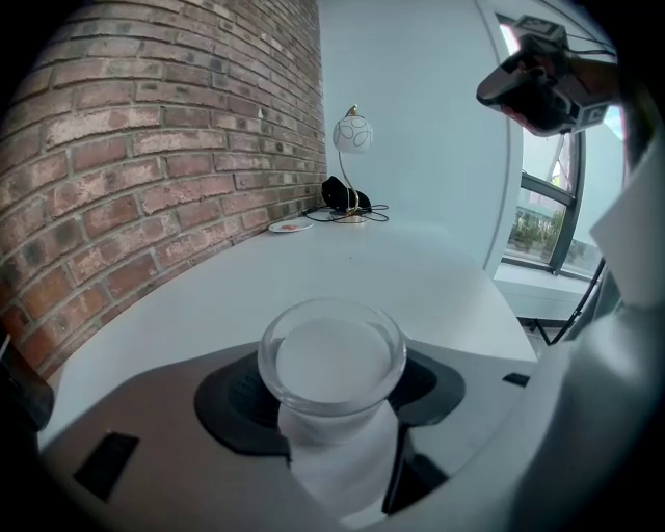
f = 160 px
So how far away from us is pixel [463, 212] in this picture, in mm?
Measured from the camera, pixel [463, 212] is 704 millimetres away.
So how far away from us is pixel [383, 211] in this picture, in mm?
Measured from the camera, pixel [383, 211] is 766 millimetres away.
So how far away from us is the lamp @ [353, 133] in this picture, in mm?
Measured from the camera, the lamp @ [353, 133] is 382 millimetres away.
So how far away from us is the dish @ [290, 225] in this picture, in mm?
Measured from the camera, the dish @ [290, 225] is 513 millimetres away.
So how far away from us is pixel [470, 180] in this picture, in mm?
Measured from the camera, pixel [470, 180] is 618 millimetres away.
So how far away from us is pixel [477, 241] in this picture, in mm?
Measured from the camera, pixel [477, 241] is 736 millimetres away.
